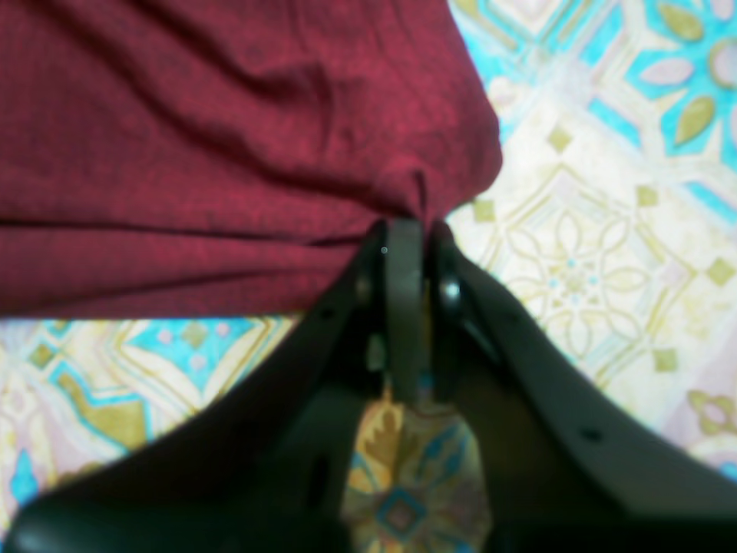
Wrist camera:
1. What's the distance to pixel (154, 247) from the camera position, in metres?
0.134 m.
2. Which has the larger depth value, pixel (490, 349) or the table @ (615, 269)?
The table @ (615, 269).
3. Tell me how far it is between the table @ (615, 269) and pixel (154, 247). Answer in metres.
0.143 m.
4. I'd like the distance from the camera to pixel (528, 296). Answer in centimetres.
13.1 cm.
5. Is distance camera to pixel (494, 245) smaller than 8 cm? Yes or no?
No.
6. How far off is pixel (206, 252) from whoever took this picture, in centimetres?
13.2 cm.
